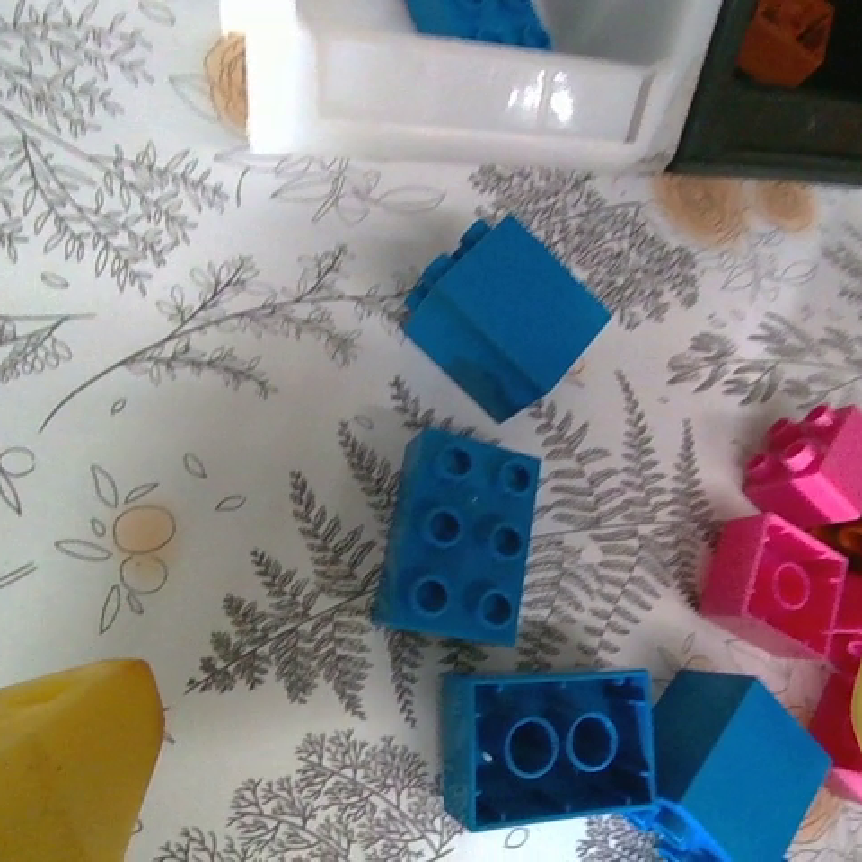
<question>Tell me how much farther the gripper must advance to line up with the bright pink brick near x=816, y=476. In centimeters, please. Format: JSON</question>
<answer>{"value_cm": 10.6}</answer>
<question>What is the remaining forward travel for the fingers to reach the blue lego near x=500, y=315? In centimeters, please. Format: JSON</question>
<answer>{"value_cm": 9.8}</answer>
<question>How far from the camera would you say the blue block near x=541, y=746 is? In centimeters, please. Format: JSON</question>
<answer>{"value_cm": 16.2}</answer>
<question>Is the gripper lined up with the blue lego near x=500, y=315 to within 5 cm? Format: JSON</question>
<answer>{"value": true}</answer>
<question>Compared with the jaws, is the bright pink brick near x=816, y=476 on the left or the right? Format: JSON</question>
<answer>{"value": "right"}</answer>
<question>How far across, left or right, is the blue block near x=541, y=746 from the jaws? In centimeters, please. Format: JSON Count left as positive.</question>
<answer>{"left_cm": -0.9}</answer>
